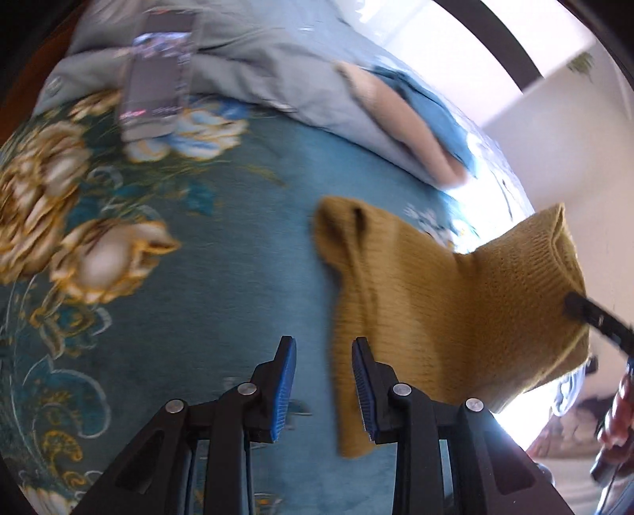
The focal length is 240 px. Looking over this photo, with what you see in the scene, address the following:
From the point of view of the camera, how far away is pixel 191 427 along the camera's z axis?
6.2 cm

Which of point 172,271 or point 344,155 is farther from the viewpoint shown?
point 344,155

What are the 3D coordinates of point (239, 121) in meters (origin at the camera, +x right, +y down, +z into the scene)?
(-0.103, -0.194, 0.250)

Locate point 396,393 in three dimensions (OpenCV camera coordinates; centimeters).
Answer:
(2.6, 4.0, 7.4)

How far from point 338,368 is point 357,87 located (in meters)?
0.367

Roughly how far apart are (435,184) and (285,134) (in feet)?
0.918

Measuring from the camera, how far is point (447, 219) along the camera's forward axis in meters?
0.390

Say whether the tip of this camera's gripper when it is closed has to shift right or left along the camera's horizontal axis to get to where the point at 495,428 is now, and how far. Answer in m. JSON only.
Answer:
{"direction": "right", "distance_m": 0.056}

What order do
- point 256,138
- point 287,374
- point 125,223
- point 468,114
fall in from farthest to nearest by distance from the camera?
1. point 468,114
2. point 256,138
3. point 125,223
4. point 287,374

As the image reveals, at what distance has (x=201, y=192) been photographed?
0.195 m

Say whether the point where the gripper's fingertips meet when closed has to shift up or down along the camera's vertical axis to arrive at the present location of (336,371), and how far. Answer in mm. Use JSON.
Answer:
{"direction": "down", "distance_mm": 43}

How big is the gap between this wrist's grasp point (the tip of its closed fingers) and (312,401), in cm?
7.7

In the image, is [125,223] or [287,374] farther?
[125,223]

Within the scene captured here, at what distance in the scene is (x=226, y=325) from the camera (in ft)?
0.552

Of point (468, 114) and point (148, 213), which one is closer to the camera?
point (148, 213)

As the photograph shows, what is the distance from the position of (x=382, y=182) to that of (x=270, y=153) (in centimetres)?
16.7

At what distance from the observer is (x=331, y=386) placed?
0.607 ft

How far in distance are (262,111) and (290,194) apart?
15.6 cm

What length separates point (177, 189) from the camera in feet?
0.605

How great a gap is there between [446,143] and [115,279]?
48.3 centimetres

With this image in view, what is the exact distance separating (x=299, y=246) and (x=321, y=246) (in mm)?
21

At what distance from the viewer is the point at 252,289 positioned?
18.8cm

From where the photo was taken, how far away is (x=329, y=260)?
0.223 metres

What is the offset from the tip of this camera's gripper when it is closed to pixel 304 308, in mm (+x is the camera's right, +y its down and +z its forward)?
(-14, -7, 72)

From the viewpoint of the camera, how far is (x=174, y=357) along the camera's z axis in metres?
0.142

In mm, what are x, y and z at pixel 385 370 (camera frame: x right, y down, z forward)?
(26, 38, 90)

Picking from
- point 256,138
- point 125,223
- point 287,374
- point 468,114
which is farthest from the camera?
point 468,114
